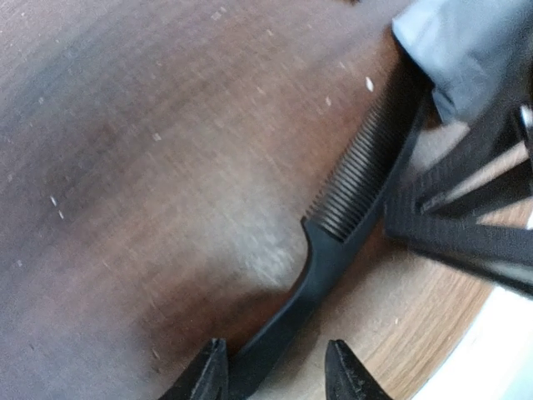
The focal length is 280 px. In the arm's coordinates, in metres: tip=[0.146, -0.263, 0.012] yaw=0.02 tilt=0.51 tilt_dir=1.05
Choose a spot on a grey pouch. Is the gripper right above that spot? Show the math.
Grey pouch: pixel (452, 43)
Going straight down, the gripper lands at: (271, 344)
Offset right in the image ≈ 0.080 m
Offset up in the image ≈ 0.131 m
Image right, in the arm's axes = (cos(yaw), sin(yaw)) = (cos(0.02), sin(0.02)) = (1.000, 0.020)
Image up, in the arm's axes = (-sin(yaw), cos(yaw)) = (-0.020, 1.000)
Move = offset right × image right + offset up × image up = 0.080 × (1.000, 0.020) + 0.131 × (-0.020, 1.000) = (0.077, 0.133) m
Goal = tip + move = (0.146, -0.263) + (0.077, 0.133) = (0.223, -0.130) m
Distance to move = √(0.077² + 0.133²) = 0.154 m
Lined up (within 0.02 m)? 0.154 ≥ 0.02, so no
